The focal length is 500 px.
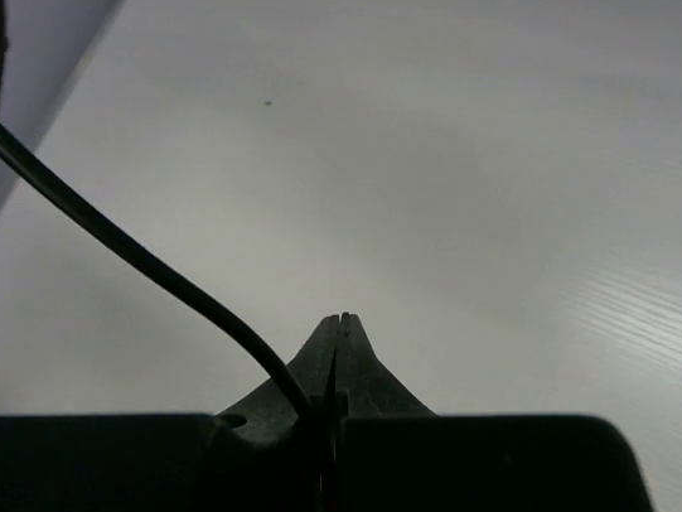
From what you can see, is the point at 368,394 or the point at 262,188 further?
the point at 262,188

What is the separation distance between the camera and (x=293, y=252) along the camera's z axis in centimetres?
41.0

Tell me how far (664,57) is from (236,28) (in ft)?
1.28

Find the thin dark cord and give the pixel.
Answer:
[117,238]

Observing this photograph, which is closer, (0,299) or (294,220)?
(294,220)

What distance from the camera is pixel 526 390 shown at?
12.38 inches

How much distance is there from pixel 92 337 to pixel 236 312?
0.500 feet

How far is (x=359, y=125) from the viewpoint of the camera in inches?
16.64

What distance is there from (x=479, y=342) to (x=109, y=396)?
317mm

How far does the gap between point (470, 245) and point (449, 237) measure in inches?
0.67

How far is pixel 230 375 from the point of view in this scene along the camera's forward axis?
15.63 inches

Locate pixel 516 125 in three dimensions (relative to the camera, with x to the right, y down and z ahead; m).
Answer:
(0.132, -0.098, 0.371)

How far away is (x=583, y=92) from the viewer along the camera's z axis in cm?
35.9

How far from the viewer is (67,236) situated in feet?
1.68

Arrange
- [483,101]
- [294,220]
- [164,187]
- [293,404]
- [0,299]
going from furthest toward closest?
[0,299], [164,187], [294,220], [483,101], [293,404]

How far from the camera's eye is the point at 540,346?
31.9 centimetres

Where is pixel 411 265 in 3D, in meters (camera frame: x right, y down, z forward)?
(0.052, 0.007, 0.368)

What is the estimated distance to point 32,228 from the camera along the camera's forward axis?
1.756ft
